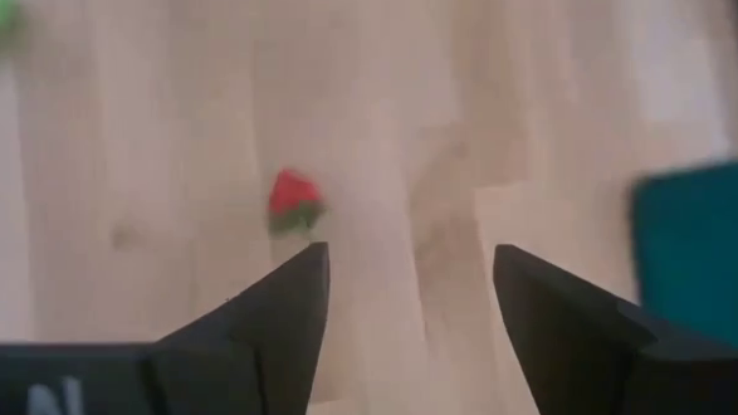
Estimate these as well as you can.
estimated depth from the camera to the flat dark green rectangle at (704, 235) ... 29.7 centimeters.
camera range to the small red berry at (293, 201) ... 27.0 centimeters.
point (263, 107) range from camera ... 27.2 centimeters.
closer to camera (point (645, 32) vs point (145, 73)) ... Point (145, 73).
